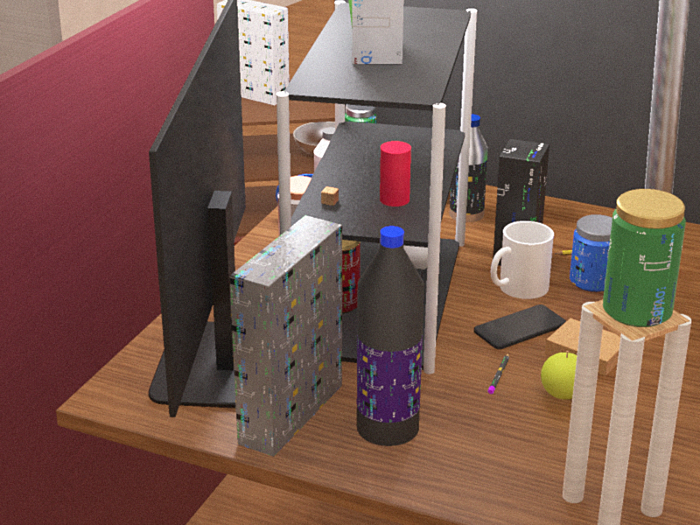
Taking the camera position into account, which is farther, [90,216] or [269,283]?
[90,216]

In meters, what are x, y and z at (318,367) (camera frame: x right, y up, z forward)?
(-0.045, -0.148, 1.840)

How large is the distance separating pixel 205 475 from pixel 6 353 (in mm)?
925

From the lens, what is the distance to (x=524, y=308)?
2126 millimetres

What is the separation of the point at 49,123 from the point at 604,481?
3.626 feet

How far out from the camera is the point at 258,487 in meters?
3.088

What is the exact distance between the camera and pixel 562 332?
2012 mm

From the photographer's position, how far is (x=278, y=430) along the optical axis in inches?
69.86

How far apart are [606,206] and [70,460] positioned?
112.1 centimetres

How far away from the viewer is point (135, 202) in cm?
248.0

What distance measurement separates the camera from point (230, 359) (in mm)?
1937

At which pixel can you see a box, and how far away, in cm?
(520, 186), 216.6 cm

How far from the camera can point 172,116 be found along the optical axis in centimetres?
157.0

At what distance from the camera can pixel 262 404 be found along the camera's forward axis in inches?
68.82

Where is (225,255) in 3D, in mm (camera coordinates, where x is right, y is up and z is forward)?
(-176, 11, 1851)

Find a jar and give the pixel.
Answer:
(644, 257)

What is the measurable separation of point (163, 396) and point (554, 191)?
38.51 inches

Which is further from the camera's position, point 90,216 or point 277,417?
point 90,216
